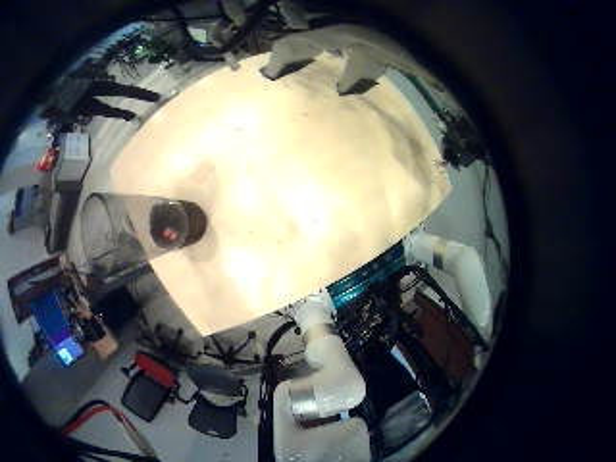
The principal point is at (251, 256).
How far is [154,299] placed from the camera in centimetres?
143.5

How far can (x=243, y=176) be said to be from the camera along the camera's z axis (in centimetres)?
32.3

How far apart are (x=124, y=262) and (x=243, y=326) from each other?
1412 millimetres

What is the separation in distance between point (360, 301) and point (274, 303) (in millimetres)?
340

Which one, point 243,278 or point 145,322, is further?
point 145,322

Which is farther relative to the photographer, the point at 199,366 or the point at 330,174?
the point at 199,366

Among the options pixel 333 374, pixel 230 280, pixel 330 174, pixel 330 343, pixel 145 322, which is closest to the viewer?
pixel 333 374

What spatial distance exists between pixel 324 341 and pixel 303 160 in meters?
0.420

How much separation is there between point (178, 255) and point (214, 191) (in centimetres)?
21.4

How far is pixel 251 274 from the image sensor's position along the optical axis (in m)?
0.386

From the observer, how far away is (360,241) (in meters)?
0.322

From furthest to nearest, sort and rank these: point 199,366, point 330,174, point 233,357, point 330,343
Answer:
point 233,357
point 199,366
point 330,174
point 330,343

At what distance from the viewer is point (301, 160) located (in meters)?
0.295

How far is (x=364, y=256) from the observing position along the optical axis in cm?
33.0

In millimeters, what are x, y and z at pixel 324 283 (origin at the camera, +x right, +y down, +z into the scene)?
(201, 77, 366)

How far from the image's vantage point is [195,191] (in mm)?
348

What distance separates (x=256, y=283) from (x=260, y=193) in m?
0.237

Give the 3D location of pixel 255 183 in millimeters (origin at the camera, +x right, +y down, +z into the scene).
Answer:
(10, -175, 325)

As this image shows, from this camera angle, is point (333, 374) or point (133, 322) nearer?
point (333, 374)

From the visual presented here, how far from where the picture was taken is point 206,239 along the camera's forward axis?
0.378 metres

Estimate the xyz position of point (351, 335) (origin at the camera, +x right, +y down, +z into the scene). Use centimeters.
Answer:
(44.2, 35.3, 50.1)

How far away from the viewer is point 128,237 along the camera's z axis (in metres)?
0.147

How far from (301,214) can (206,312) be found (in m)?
0.407
